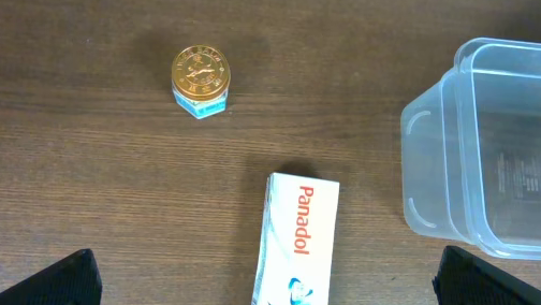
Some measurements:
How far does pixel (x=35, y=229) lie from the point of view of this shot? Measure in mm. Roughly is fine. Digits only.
251
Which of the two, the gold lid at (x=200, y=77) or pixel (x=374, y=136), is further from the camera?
pixel (x=374, y=136)
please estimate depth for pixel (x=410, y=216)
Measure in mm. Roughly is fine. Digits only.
282
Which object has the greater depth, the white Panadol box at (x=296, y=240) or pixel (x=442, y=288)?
white Panadol box at (x=296, y=240)
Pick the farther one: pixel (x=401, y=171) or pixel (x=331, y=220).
pixel (x=401, y=171)
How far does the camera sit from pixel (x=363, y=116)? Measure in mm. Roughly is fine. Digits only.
303
